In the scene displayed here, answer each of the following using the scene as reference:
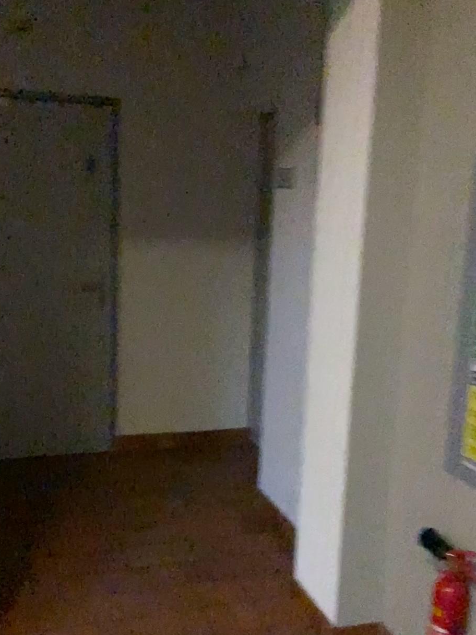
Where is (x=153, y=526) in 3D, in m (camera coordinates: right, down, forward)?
(-0.40, 0.99, 3.93)

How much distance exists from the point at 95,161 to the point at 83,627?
2.65m

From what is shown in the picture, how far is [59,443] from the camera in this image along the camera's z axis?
4929 mm

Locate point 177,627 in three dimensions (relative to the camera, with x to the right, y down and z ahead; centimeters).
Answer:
(-22, 114, 303)

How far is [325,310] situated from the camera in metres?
2.94

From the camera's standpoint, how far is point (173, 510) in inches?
163

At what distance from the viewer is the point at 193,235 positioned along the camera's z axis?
497 cm

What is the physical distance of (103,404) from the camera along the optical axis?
497 centimetres

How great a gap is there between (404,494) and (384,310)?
0.64 m

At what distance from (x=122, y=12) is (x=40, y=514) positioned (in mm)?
2701

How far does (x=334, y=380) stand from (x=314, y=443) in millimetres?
317

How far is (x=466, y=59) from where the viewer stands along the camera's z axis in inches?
98.1

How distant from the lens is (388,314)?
2789 millimetres

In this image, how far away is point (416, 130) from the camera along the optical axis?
8.91ft

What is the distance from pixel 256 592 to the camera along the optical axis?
10.9 ft

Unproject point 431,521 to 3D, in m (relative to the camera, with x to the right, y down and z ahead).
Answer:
(0.63, 0.67, 2.68)

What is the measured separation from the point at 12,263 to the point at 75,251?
0.35 meters

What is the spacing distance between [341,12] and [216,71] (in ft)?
6.46
